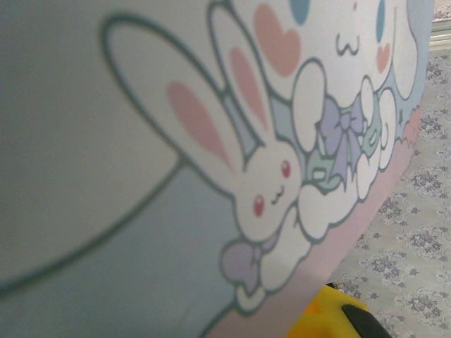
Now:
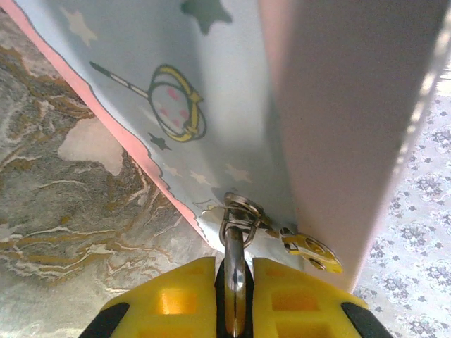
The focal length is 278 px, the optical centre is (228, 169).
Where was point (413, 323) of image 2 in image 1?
[412, 301]
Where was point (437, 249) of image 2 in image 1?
[414, 215]
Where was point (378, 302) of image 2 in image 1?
[372, 288]
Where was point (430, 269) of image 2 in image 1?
[413, 238]
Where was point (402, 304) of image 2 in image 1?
[395, 283]
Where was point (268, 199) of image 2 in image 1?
moved
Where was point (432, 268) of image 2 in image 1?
[415, 236]
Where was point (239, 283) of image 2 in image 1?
moved
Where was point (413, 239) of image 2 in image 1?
[388, 210]
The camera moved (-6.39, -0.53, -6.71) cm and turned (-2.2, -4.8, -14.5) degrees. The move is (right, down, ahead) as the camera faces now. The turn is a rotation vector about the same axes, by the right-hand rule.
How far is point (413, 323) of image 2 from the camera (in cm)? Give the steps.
Same point in image 1: (412, 301)
Lens distortion: small
Corrected for the turn = (412, 301) rotated by (2.2, 4.8, 14.5) degrees = (403, 341)
Disparity in y = 341 - 323 = 18 px
Pixels from centre = 341 - 169 = 172 px
Depth = (focal length * move down - pixels from centre * move ahead) / disparity = (278 * (-0.53) - 172 * (-6.71)) / 18 = (-147.34 - (-1154.12)) / 18 = 1006.78 / 18 = 55.9 cm
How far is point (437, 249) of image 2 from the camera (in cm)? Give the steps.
Same point in image 1: (414, 215)
Lens distortion: small
Corrected for the turn = (414, 215) rotated by (2.2, 4.8, 14.5) degrees = (430, 257)
Disparity in y = 257 - 249 = 8 px, too small to triangulate
Estimated depth ~ 57.0 cm
